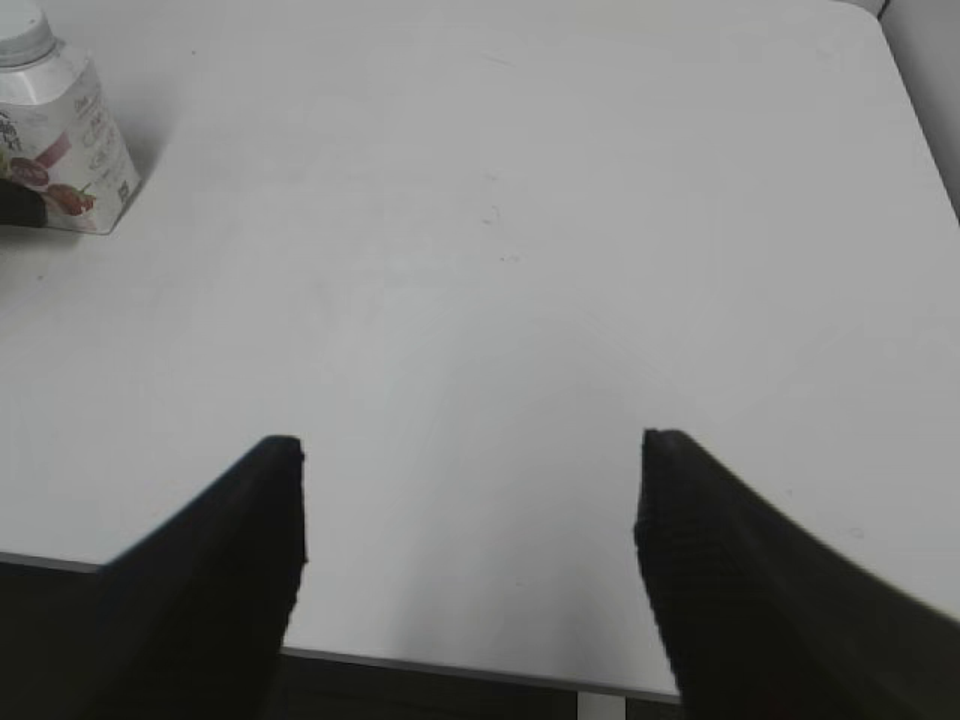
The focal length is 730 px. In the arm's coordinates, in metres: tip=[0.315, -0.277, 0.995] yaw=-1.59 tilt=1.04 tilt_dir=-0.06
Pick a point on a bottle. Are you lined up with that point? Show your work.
Bottle: at (62, 129)
Spot straight below the gripper: (432, 707)
Gap right in the picture ≈ -0.201 m
Gap up in the picture ≈ 0.263 m
Picture right, in the arm's axes = (cos(yaw), sin(yaw)) = (cos(-1.59), sin(-1.59)) = (-0.019, -1.000)
Picture up, in the arm's axes = (-sin(yaw), cos(yaw)) = (1.000, -0.019)
Move = gap right * picture right + gap up * picture up = -0.201 * (-0.019, -1.000) + 0.263 * (1.000, -0.019) = (0.267, 0.196) m
New position = tip + move = (0.315, -0.277) + (0.267, 0.196) = (0.582, -0.081) m
Distance to move = sqrt(0.267^2 + 0.196^2) = 0.331 m
Lined up (within 0.02 m)? 0.331 >= 0.02, so no
